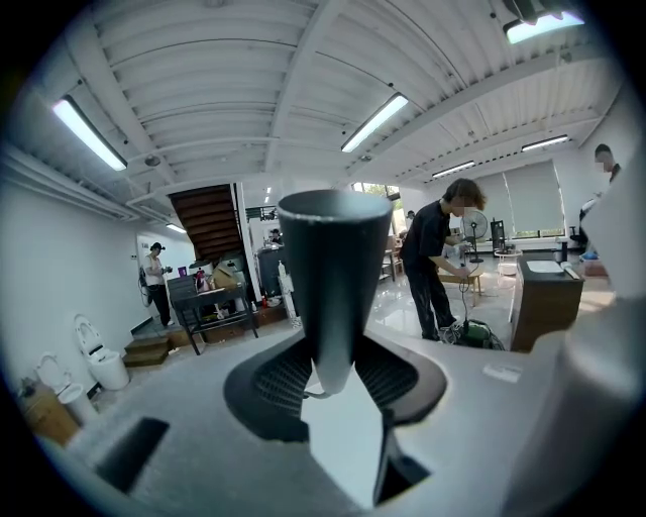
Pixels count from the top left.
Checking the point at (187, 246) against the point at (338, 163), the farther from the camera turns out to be the point at (187, 246).
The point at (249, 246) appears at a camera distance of 2.63 meters.
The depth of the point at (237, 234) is 3.66 meters.
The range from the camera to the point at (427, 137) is 2.13 meters.
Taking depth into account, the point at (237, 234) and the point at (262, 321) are 2.46 meters apart.
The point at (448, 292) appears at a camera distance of 2.29 meters.
